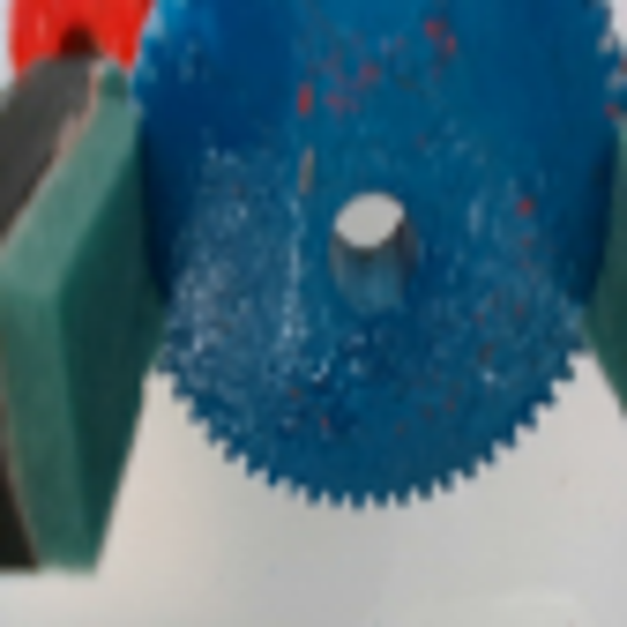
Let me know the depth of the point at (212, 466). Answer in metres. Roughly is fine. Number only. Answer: 0.26
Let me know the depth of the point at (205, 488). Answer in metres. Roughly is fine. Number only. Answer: 0.26
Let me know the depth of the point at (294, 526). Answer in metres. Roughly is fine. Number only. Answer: 0.26
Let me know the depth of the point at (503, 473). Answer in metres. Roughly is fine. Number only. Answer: 0.25
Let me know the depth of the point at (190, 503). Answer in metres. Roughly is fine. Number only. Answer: 0.26
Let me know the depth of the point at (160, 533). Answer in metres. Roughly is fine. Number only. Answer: 0.27
